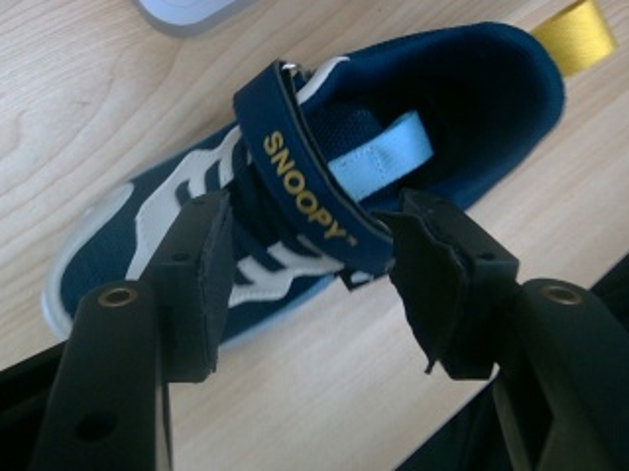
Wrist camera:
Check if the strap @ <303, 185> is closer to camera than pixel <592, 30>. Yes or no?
Yes
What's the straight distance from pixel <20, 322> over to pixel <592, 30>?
Around 29.9 cm
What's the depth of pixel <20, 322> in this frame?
Around 18.9 cm
